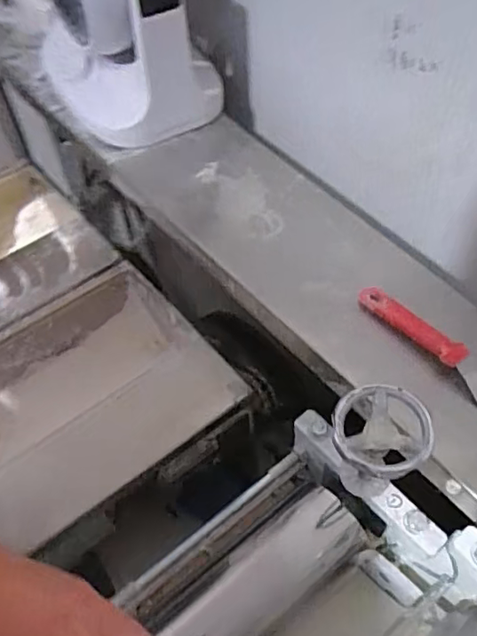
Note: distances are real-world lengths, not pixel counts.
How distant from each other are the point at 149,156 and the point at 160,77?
8.4 centimetres

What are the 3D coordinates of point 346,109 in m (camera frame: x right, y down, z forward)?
(0.237, -0.432, 1.282)

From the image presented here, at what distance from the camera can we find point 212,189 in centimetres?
66.4

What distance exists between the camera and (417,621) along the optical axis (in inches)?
17.52

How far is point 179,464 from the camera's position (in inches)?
24.16

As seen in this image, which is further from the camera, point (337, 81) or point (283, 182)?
point (337, 81)

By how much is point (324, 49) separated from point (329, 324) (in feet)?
2.455

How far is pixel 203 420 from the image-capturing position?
0.575 m

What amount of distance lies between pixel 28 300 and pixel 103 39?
0.974 ft

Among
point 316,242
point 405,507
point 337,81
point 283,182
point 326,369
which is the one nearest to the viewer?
point 405,507

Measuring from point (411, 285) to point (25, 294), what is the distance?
1.400 feet

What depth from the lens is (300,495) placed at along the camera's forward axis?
523 millimetres

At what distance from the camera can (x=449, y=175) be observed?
2.059ft

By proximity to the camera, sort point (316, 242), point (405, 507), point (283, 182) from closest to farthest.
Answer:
point (405, 507) → point (316, 242) → point (283, 182)

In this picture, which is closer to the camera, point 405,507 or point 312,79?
point 405,507

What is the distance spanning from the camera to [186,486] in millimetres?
725

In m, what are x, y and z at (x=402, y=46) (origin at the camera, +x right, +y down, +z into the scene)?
(0.163, -0.259, 0.593)

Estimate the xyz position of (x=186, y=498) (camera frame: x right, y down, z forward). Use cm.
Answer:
(-6.5, 23.8, 72.0)

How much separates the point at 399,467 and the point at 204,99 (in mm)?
503

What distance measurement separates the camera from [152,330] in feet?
2.553

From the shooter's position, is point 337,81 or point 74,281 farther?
point 337,81

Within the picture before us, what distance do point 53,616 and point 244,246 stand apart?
0.399m

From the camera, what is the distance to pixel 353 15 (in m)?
1.004
